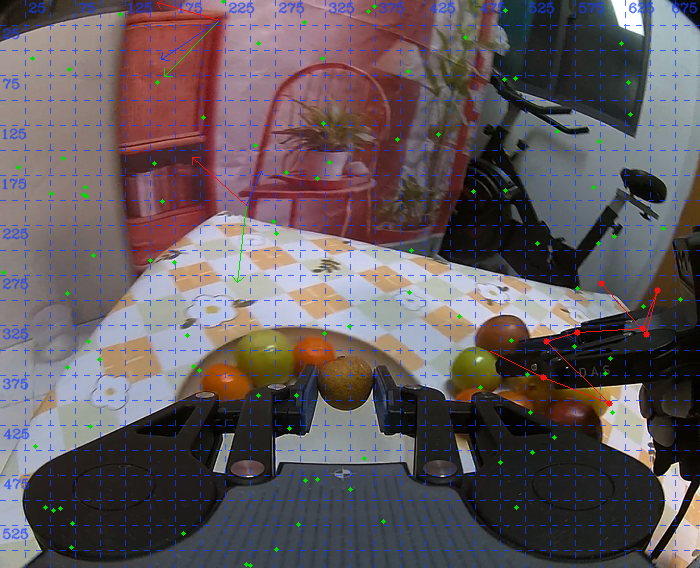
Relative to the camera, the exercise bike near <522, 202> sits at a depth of 120.2cm.
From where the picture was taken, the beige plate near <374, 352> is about 28.7cm away.
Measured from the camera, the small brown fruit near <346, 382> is 14.1cm away.
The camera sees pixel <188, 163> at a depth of 62.2cm.
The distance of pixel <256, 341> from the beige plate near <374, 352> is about 10.5cm.
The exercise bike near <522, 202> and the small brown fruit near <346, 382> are 137.5cm apart.
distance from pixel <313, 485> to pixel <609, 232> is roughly 164.3cm
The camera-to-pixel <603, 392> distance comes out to 23.5cm.
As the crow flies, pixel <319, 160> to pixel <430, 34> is 58.4cm.
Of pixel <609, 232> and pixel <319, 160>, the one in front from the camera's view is pixel <319, 160>.
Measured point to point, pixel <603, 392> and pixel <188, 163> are 81.5cm apart.
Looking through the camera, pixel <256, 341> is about 24.6cm away.
